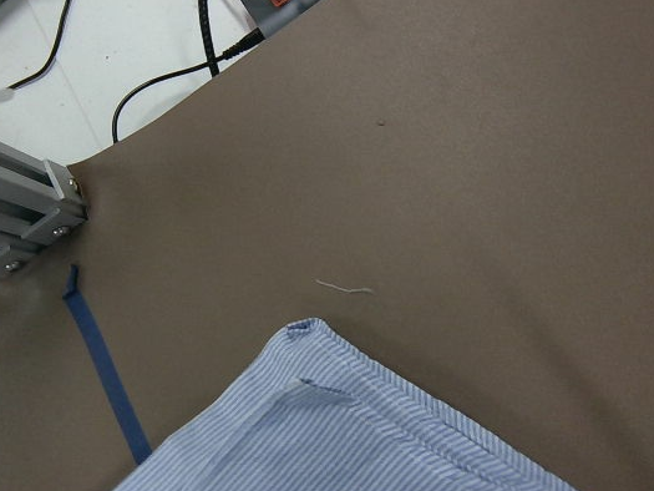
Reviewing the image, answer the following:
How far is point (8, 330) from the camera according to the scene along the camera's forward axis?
1.030ft

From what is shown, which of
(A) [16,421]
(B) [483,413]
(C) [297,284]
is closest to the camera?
(B) [483,413]

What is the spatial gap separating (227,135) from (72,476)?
7.55 inches

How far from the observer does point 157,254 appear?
11.88 inches

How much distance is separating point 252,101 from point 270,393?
0.152 metres

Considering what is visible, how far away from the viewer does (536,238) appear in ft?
0.858

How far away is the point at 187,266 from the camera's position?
29.7cm

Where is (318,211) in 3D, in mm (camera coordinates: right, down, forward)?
(-4, -17, 287)

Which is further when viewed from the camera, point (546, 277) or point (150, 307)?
point (150, 307)

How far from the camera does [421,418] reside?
24.7cm

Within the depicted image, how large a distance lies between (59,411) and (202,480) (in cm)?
9.7

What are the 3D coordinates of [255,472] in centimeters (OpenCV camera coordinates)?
(-3.0, 9.7, 24.9)

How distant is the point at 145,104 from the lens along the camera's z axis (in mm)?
444

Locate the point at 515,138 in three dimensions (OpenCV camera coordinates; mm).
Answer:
(88, -50, 272)

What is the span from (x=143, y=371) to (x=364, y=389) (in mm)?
116

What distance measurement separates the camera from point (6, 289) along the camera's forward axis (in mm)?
318

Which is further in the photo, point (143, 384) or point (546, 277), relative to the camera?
point (143, 384)

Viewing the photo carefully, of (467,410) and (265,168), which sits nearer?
(467,410)

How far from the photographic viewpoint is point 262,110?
304 mm

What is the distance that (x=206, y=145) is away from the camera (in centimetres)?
30.7

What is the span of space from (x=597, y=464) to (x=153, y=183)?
0.247 metres

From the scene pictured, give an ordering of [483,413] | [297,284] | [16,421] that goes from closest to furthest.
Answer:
[483,413] → [297,284] → [16,421]

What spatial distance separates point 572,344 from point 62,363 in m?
0.250
